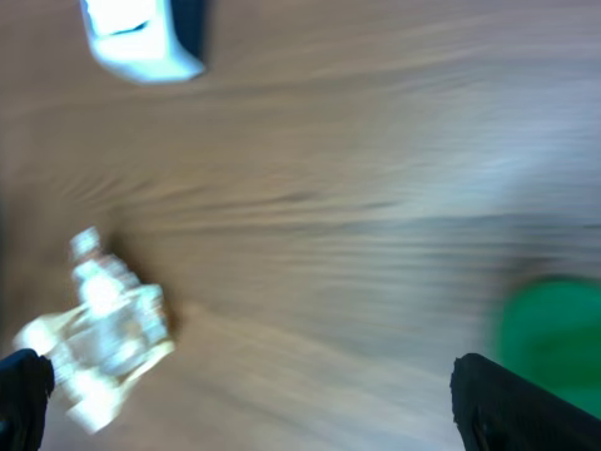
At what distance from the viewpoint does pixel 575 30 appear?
0.840ft

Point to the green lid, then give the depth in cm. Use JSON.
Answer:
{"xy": [570, 345], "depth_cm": 18.9}

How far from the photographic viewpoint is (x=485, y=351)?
282 mm

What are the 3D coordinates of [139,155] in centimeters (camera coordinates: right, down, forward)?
(-17.5, -7.6, 42.6)

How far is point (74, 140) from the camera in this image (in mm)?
478

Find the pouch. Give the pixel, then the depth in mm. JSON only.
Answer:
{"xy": [102, 331], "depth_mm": 399}

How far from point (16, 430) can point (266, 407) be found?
0.310m

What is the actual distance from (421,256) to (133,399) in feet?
1.168

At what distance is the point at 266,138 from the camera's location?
35.4 cm

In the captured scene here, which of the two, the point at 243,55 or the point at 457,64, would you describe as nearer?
the point at 457,64

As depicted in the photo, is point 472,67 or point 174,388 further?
point 174,388

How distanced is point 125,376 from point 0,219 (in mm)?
346

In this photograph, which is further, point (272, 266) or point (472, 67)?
point (272, 266)

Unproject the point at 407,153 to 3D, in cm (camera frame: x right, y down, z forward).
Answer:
(7.6, -5.2, 30.1)

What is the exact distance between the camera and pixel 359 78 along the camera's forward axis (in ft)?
1.032

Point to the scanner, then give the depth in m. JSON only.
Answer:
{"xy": [139, 31], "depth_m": 0.332}

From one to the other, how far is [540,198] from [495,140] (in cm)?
4.5

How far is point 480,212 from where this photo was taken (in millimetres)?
281

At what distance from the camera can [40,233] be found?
0.518 m

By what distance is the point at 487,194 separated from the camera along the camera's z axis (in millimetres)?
279
